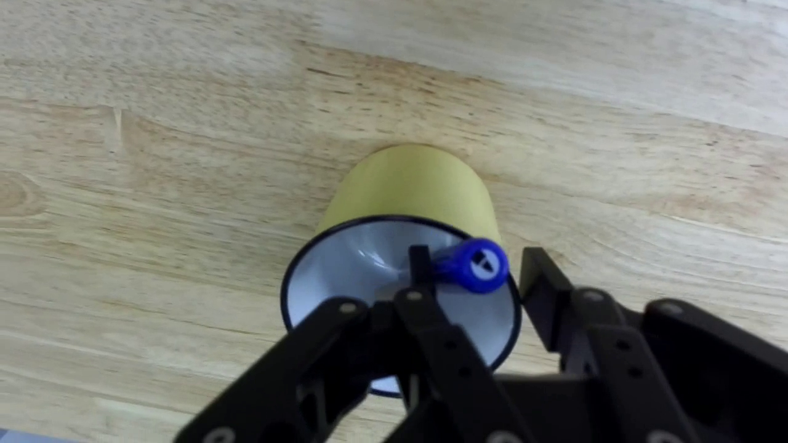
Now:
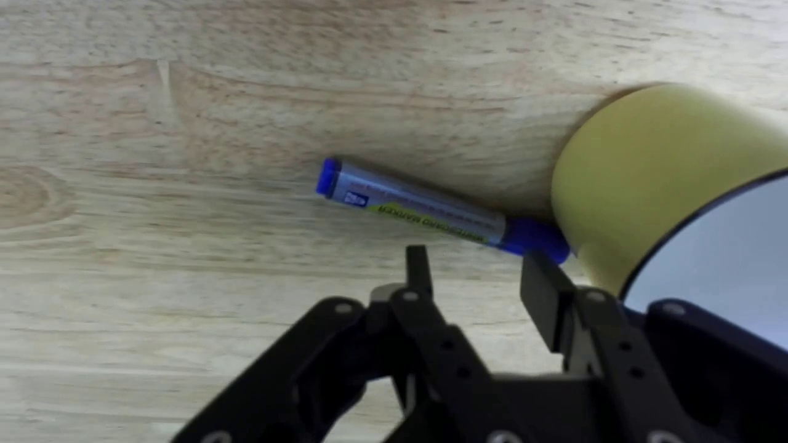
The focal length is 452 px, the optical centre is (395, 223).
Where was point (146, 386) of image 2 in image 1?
[91, 363]
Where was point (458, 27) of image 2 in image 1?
[337, 109]
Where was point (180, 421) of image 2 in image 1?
[118, 400]
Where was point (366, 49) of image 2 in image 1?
[268, 117]
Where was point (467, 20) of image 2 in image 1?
[343, 105]
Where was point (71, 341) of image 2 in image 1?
[33, 314]
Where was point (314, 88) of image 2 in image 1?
[229, 141]
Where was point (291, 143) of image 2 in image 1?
[212, 179]
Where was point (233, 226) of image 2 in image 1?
[166, 238]
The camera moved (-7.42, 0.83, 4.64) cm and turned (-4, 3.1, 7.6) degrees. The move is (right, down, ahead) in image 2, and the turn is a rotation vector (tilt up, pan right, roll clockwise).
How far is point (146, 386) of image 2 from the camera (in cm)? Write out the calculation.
Match in image 1: (91, 363)
Lens distortion: small
Corrected for the turn = (91, 363) rotated by (4, -3.1, -7.6) degrees = (81, 375)
Parallax in x = 81 - 146 = -65 px
Pixels from centre = 81 - 395 = -314 px
Depth = (focal length × move right - pixels from centre × move ahead) / parallax = (452 × (-7.42) - (-314) × 4.64) / (-65) = (-3353.84 - (-1456.96)) / (-65) = -1896.88 / (-65) = 29.2 cm
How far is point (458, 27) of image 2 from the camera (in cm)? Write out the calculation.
Match in image 1: (337, 109)
Lens distortion: small
Corrected for the turn = (337, 109) rotated by (4, -3.1, -7.6) degrees = (293, 84)
Parallax in x = 293 - 458 = -165 px
Pixels from centre = 293 - 395 = -102 px
Depth = (focal length × move right - pixels from centre × move ahead) / parallax = (452 × (-7.42) - (-102) × 4.64) / (-165) = (-3353.84 - (-473.28)) / (-165) = -2880.56 / (-165) = 17.5 cm
